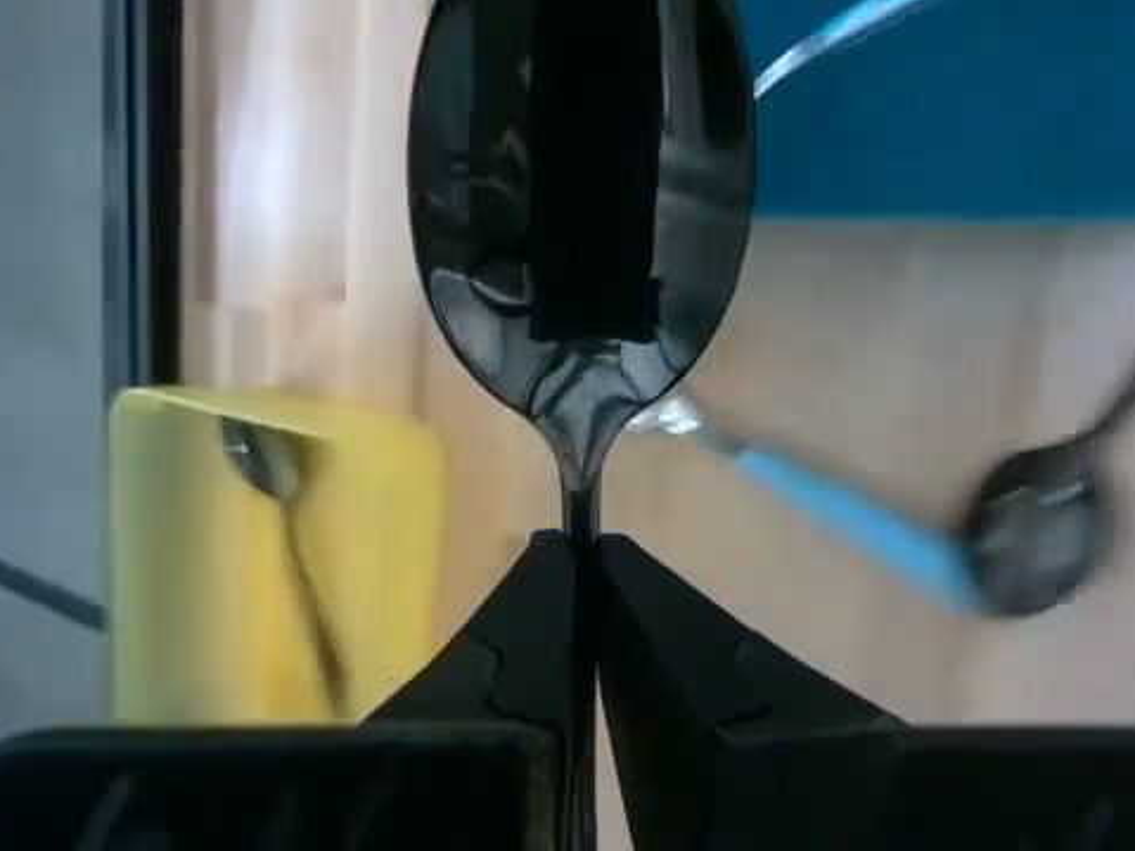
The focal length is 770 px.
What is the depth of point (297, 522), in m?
0.36
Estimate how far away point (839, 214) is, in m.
0.24
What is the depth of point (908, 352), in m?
0.24
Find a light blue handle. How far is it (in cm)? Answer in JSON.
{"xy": [911, 546], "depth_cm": 24.3}
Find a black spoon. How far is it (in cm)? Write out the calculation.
Pixel: (584, 119)
Opposite edges: (430, 302), (728, 302)
Apparent span = 728 - 430 = 298 px
True span: about 3.9 cm
Distance from the camera = focal length * true span / apparent span = 770 * 3.9 / 298 = 10.1 cm
